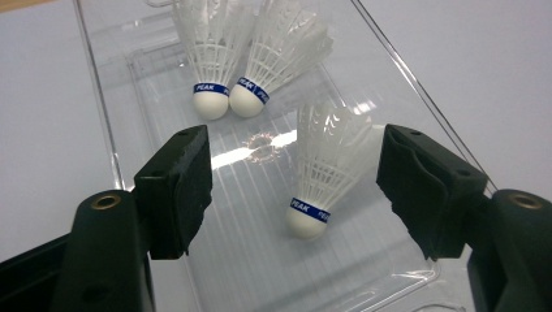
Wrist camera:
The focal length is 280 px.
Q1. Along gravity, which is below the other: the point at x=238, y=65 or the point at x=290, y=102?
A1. The point at x=290, y=102

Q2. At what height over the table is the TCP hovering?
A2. 0.090 metres

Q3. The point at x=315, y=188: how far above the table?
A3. 0.037 metres

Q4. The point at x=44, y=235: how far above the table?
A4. 0.000 metres

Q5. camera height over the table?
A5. 0.194 metres

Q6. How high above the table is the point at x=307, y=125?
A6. 0.049 metres

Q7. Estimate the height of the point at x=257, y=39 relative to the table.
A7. 0.044 metres

